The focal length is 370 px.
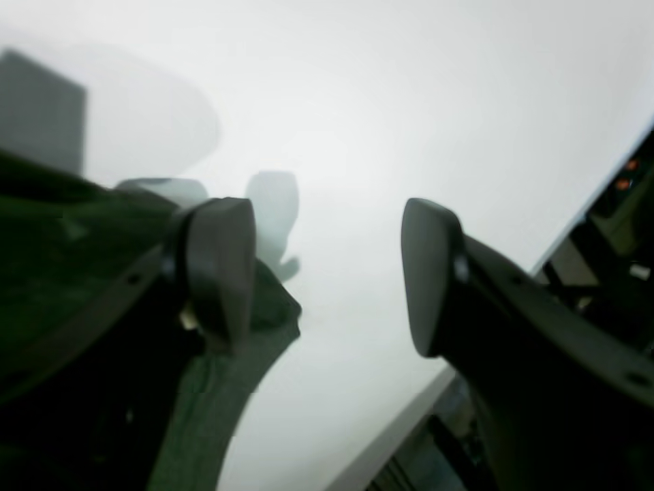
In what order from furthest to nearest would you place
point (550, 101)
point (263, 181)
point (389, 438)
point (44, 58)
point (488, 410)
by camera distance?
point (389, 438), point (550, 101), point (263, 181), point (44, 58), point (488, 410)

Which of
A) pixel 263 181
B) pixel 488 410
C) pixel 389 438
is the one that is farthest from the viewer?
pixel 389 438

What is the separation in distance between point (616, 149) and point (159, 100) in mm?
385

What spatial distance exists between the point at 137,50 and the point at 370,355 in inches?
8.76

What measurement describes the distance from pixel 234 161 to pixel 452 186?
14.0cm

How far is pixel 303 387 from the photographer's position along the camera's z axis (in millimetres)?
244

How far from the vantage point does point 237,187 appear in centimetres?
15.7

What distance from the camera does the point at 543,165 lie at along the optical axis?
27.7cm

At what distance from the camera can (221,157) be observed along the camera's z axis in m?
0.15

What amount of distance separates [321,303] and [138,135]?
0.13 meters

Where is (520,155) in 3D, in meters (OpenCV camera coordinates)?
(0.136, -0.063, 0.255)

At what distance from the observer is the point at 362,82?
165mm

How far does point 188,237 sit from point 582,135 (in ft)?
1.06

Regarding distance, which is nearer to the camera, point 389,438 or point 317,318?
point 317,318

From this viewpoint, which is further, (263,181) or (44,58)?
(263,181)

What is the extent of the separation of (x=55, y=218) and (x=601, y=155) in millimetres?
395

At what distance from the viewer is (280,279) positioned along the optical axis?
192 millimetres

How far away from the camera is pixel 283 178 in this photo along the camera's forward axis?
16.7cm

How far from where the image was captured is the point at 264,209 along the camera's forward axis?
0.553 feet

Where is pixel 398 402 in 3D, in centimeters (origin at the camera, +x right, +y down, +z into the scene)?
(6.4, 13.8, 32.6)

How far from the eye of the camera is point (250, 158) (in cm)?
15.5

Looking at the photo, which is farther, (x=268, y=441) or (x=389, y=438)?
(x=389, y=438)

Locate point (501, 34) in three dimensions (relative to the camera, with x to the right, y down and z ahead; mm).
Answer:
(94, -113, 195)
